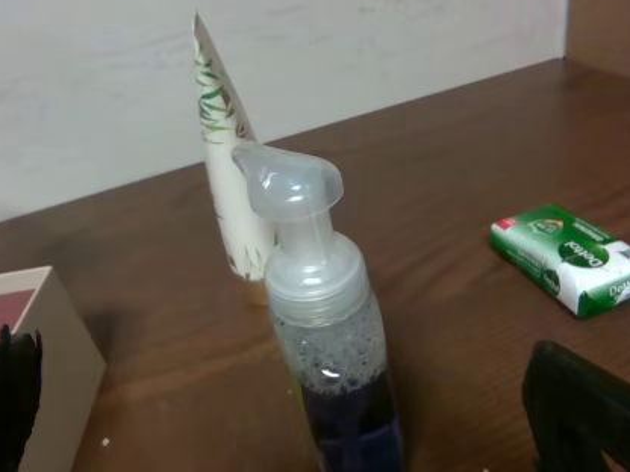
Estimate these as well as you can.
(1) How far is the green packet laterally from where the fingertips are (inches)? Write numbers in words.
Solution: seven inches to the right
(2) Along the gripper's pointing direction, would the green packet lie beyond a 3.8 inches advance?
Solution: yes
